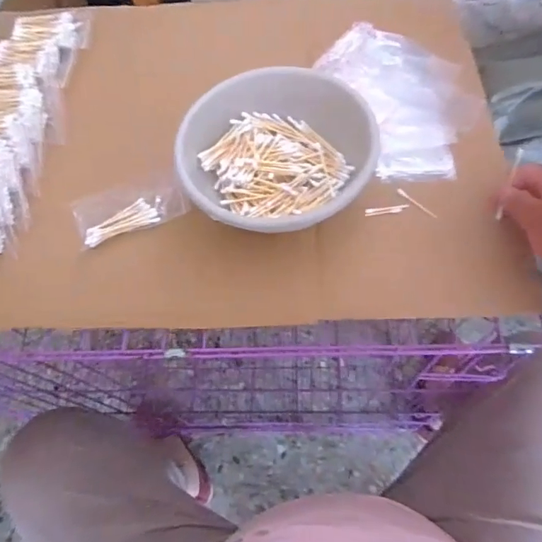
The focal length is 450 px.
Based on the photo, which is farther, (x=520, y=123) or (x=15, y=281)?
(x=520, y=123)

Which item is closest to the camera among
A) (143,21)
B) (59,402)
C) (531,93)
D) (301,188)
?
(301,188)

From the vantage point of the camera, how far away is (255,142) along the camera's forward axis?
482 mm

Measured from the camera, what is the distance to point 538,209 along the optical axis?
403 millimetres

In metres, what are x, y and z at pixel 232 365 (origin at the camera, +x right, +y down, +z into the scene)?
(-0.083, 0.203, 0.972)

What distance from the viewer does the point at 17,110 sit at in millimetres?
518

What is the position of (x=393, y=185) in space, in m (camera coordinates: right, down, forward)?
(0.129, -0.090, 0.476)

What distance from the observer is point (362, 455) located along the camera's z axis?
2.978 ft

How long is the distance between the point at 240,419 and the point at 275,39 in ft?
2.316

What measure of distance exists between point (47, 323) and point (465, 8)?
2.940 feet

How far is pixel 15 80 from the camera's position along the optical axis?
0.551m

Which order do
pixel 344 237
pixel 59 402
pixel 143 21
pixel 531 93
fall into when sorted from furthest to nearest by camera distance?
pixel 59 402, pixel 531 93, pixel 143 21, pixel 344 237

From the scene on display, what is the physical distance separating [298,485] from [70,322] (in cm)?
53.3

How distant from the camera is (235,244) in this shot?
23.31 inches

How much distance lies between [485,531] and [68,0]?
1.489 meters

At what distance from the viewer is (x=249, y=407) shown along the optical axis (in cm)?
94.4

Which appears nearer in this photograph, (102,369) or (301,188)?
(301,188)

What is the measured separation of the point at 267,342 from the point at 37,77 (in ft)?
2.154

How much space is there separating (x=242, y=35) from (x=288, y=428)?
730 millimetres

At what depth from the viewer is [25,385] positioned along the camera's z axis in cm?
99.9

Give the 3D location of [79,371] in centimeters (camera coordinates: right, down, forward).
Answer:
(-43.3, 22.6, 102.2)

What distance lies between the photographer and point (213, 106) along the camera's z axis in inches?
18.55

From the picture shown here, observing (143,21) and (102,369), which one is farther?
(102,369)
